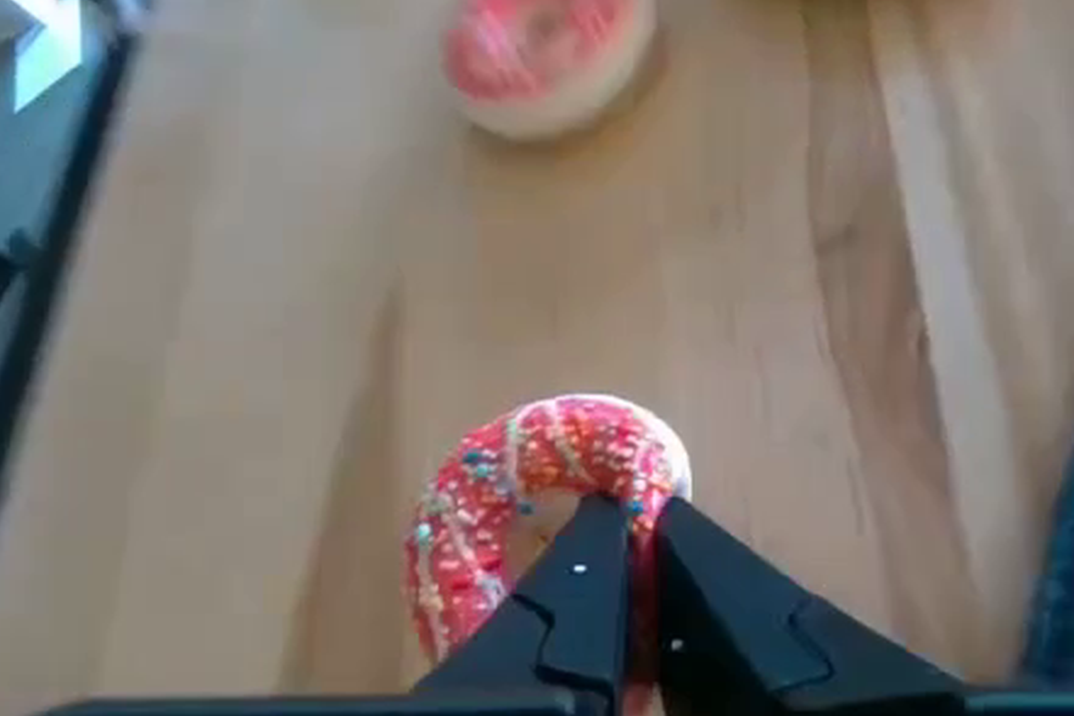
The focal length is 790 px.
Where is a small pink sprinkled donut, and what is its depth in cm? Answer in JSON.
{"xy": [558, 13], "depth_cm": 16.7}
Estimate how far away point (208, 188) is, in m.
0.225
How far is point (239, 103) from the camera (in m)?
0.235
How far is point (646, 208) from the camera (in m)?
0.158
